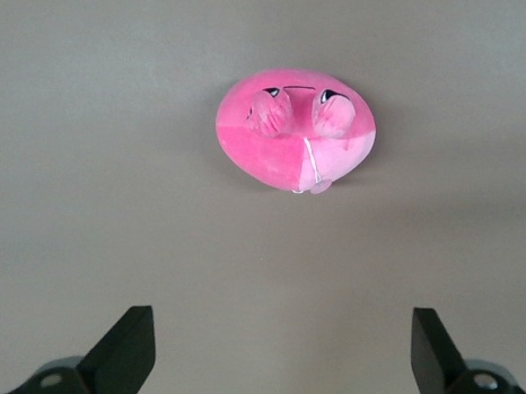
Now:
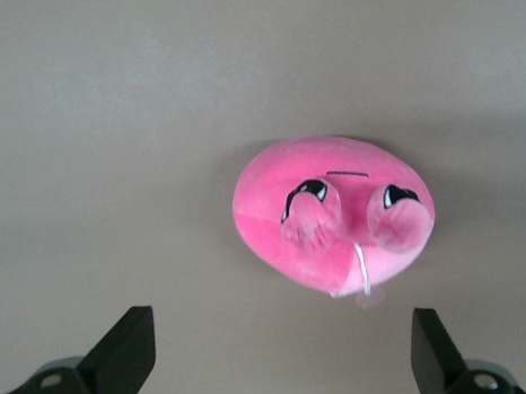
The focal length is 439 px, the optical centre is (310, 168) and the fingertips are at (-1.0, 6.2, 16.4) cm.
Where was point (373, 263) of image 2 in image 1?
[319, 155]
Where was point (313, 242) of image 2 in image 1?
[267, 124]
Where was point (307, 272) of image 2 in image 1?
[272, 169]
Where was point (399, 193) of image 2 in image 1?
[333, 93]
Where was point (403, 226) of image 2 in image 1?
[333, 113]
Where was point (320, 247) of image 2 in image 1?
[274, 133]
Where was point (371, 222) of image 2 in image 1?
[313, 116]
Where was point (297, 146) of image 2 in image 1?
[263, 71]
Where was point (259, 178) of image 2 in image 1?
[235, 96]
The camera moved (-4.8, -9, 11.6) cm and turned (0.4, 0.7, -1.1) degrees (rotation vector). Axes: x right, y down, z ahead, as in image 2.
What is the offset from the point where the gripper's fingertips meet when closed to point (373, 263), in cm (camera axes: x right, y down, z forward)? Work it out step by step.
Match in image 1: (319, 155)
Lens distortion: small
With the camera's turn undone = (319, 155) rotated by (-0.4, -0.7, 1.1) degrees = (314, 158)
Parallax in y = 158 - 263 = -105 px
Pixels from centre = 158 - 168 = -10 px
Depth = (focal length × move down - pixels from centre × move ahead) / parallax = (439 × (-9) - (-10) × 11.6) / (-105) = (-3951 - (-116)) / (-105) = -3835 / (-105) = 36.5 cm
Right of the camera = (x - centre x) × depth / focal length = (373 - 310) × 36.5 / 439 = 5.2 cm
Down from the camera = (y - centre y) × depth / focal length = (263 - 168) × 36.5 / 439 = 7.9 cm
Offset = (right, down, depth) - fingertips = (5.2, 7.9, 36.5) - (-1.0, 6.2, 16.4) = (6.2, 1.7, 20.1) cm
If I closed now, would that point be between the fingertips? no
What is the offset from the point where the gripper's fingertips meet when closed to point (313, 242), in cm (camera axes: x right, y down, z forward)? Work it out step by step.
Match in image 1: (267, 124)
Lens distortion: small
With the camera's turn undone = (267, 124) rotated by (-0.4, -0.7, 1.1) degrees = (262, 126)
Parallax in y = 126 - 242 = -116 px
Pixels from centre = 126 - 168 = -42 px
Depth = (focal length × move down - pixels from centre × move ahead) / parallax = (439 × (-9) - (-42) × 11.6) / (-116) = (-3951 - (-487.2)) / (-116) = -3463.8 / (-116) = 29.9 cm
Right of the camera = (x - centre x) × depth / focal length = (313 - 310) × 29.9 / 439 = 0.2 cm
Down from the camera = (y - centre y) × depth / focal length = (242 - 168) × 29.9 / 439 = 5.0 cm
Offset = (right, down, depth) - fingertips = (0.2, 5.0, 29.9) - (-1.0, 6.2, 16.4) = (1.2, -1.2, 13.5) cm
If I closed now, would that point be between the fingertips? no
